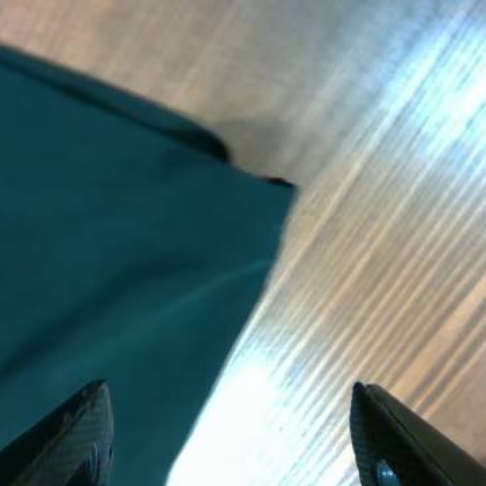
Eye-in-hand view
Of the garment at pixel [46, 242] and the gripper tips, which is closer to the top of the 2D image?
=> the garment at pixel [46, 242]
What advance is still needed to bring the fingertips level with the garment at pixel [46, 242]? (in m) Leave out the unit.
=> 0.098
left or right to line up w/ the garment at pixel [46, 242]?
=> left
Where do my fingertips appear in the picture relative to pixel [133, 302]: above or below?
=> below
